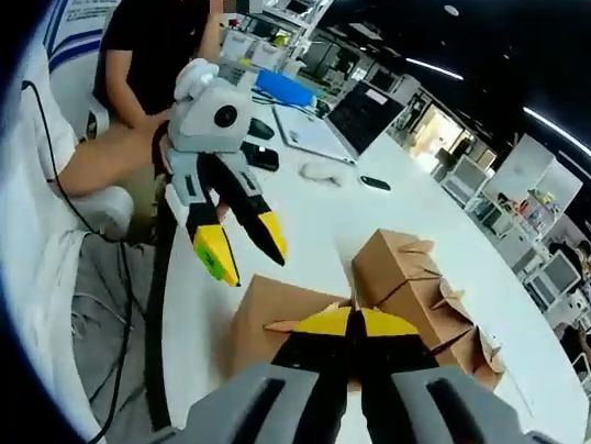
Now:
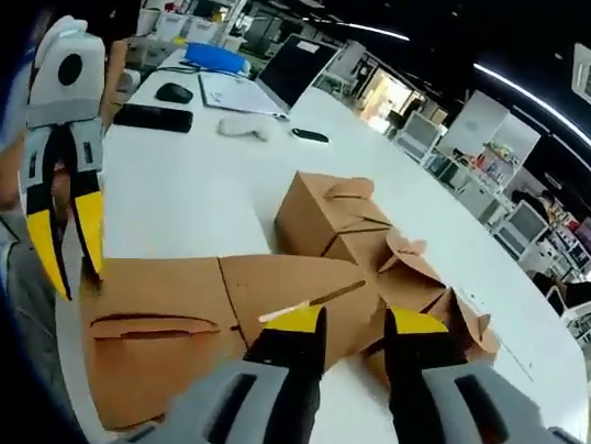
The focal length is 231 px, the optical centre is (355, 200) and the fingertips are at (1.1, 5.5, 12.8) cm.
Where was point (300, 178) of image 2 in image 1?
[380, 234]
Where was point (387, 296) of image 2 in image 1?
[435, 325]
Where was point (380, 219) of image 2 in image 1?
[435, 271]
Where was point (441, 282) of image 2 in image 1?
[471, 321]
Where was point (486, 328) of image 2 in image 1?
[495, 355]
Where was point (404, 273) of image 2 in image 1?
[448, 311]
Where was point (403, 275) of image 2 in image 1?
[447, 312]
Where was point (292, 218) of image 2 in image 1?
[369, 262]
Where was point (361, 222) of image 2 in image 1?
[423, 272]
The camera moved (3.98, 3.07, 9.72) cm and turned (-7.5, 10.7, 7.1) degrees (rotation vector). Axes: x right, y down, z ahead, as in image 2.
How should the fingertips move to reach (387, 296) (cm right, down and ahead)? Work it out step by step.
Same point in image 1: (435, 325)
Lens distortion: too large to triangulate
Depth by eye ~ 17.2 cm
Right of the camera ~ 2.6 cm
Down from the camera ~ 7.7 cm
Offset = (right, down, depth) - fingertips = (2.6, 7.7, 17.2) - (1.1, 5.5, 12.8) = (1.5, 2.2, 4.4) cm
Between the fingers? no
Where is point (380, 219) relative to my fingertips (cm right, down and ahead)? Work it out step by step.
Same point in image 1: (435, 271)
Lens distortion: too large to triangulate
Depth by eye ~ 26.5 cm
Right of the camera = (x - centre x) * depth / focal length = (380 - 355) * 26.5 / 231 = 2.9 cm
Down from the camera = (y - centre y) * depth / focal length = (219 - 200) * 26.5 / 231 = 2.2 cm
Offset = (right, down, depth) - fingertips = (2.9, 2.2, 26.5) - (1.1, 5.5, 12.8) = (1.8, -3.3, 13.7) cm
Between the fingers? no
